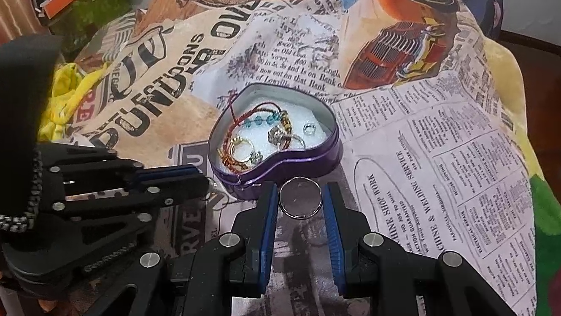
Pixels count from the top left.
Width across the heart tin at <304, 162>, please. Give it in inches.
It's about 4.0 in across.
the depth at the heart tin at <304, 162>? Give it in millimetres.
Roughly 184 mm from the viewpoint.
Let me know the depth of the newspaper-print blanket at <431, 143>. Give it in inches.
7.8 in, roughly.
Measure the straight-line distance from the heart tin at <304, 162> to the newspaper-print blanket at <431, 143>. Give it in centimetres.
About 11.0 cm, straight-line.
